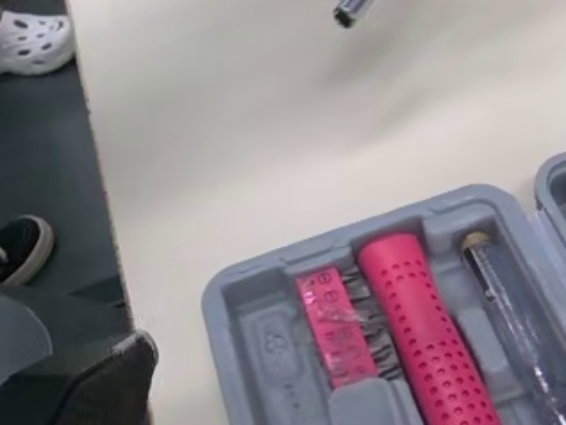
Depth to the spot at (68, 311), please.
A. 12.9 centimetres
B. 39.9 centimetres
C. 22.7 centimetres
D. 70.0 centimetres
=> B
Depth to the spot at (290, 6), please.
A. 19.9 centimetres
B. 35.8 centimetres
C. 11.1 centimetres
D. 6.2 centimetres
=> B
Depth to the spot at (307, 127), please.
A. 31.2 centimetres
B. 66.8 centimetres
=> A
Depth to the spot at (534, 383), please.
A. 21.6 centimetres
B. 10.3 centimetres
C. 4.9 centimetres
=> A
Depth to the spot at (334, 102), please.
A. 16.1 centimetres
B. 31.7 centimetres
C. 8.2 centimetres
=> B
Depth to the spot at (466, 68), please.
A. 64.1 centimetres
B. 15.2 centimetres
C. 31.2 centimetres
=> C
